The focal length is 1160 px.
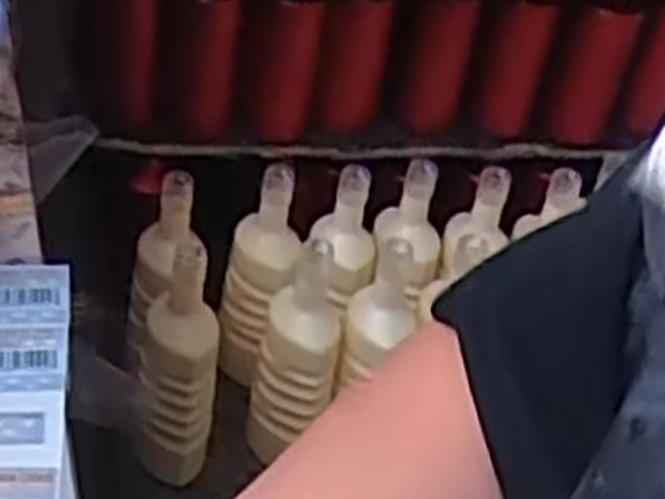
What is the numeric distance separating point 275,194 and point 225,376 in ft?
0.80

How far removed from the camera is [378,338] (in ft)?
3.84

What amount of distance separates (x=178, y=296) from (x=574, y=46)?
0.60 m

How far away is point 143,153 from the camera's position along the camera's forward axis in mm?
1307

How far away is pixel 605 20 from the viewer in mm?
1408

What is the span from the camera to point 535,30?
1362 mm

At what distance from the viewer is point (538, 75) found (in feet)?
4.61

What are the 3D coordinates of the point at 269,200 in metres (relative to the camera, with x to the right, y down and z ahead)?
(-0.068, -0.052, 1.236)

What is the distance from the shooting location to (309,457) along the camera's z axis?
331 mm

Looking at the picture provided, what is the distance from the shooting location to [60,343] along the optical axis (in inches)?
20.58

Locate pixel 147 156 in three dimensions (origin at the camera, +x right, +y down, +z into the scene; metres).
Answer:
(-0.210, -0.105, 1.305)

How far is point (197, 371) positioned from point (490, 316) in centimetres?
80.0

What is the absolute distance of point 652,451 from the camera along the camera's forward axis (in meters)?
0.24

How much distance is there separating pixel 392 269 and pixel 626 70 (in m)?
0.52

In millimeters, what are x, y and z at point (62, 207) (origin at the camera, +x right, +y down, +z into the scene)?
(-313, -49, 1327)

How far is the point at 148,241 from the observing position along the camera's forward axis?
1.23 meters
